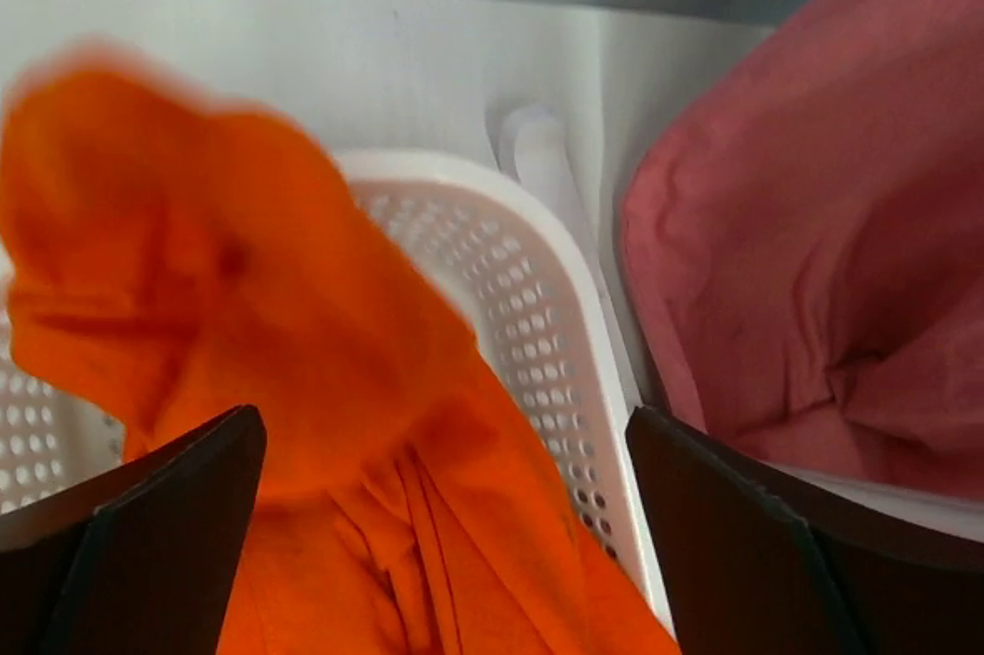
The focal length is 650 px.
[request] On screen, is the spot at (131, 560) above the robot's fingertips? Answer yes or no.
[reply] no
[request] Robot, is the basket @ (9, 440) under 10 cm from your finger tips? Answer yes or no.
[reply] no
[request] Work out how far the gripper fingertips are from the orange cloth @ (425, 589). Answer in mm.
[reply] 104 mm
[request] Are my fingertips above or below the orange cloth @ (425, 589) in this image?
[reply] above
